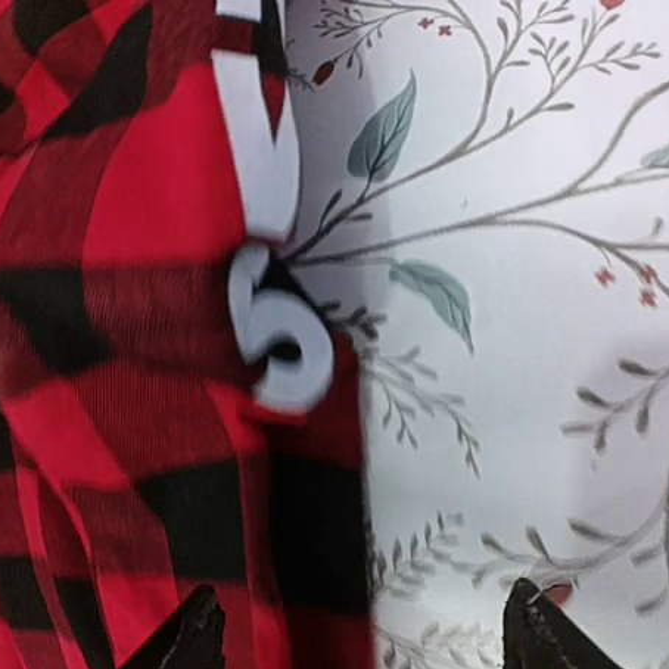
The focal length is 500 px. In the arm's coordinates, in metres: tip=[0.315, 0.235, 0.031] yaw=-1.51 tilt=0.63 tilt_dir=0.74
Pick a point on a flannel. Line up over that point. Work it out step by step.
Flannel: at (125, 246)
Where the gripper would land: (408, 563)
Offset right in the image ≈ -0.045 m
Offset up in the image ≈ 0.077 m
Image right, in the arm's axes = (cos(yaw), sin(yaw)) = (cos(-1.51), sin(-1.51)) = (0.061, -0.998)
Image up, in the arm's axes = (-sin(yaw), cos(yaw)) = (0.998, 0.061)
Move = offset right × image right + offset up × image up = -0.045 × (0.061, -0.998) + 0.077 × (0.998, 0.061) = (0.074, 0.050) m
New position = tip + move = (0.315, 0.235) + (0.074, 0.050) = (0.389, 0.285) m
Distance to move = √(0.074² + 0.050²) = 0.089 m
Lined up before moving (within 0.02 m)? 0.089 ≥ 0.02, so no
